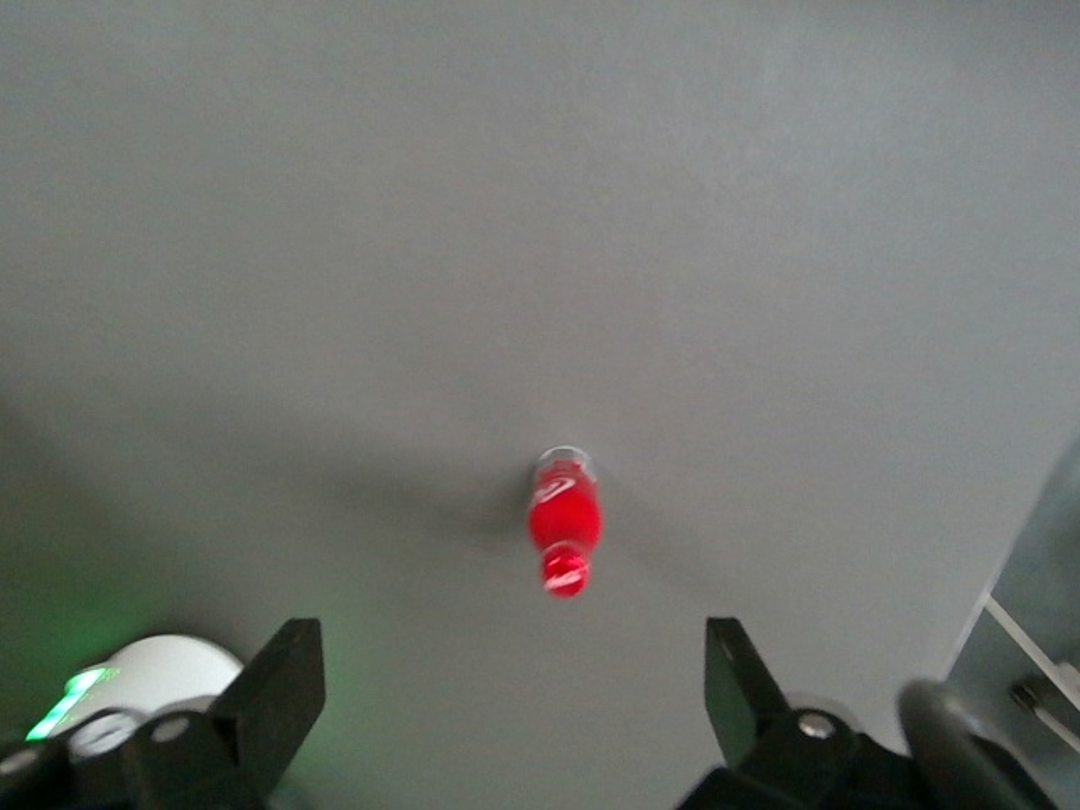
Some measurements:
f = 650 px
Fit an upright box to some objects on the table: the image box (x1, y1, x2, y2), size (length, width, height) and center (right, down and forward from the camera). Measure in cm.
- red soda bottle: [528, 447, 602, 597], [5.3, 4.9, 15.4], [1.6, 7.7, 48.1] cm

